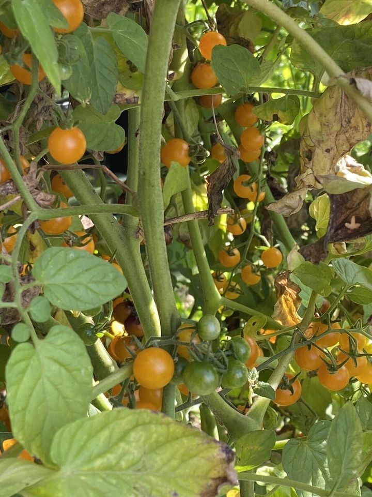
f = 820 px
### Tell me the distance from the viewpoint to the spot at pixel (94, 289).
341 mm

### Guess how far the tomato leaf at pixel (47, 388) is from the lens.
333 mm

### How far away does the cherry tomato at pixel (153, 367) sit from the point where this was shot?
371 mm

### Which has more distance from the camera: the leaf with brown spot at pixel (287, 300) or the orange cherry tomato at pixel (25, 72)?
The leaf with brown spot

